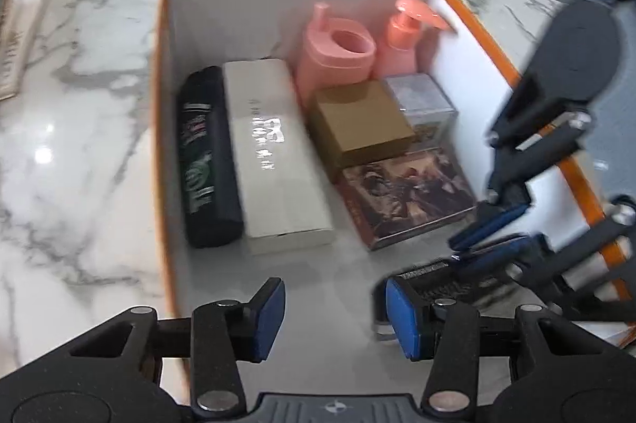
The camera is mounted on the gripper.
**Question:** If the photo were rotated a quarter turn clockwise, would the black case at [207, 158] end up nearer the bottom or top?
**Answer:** top

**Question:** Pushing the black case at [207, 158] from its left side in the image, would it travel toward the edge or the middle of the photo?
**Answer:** the middle

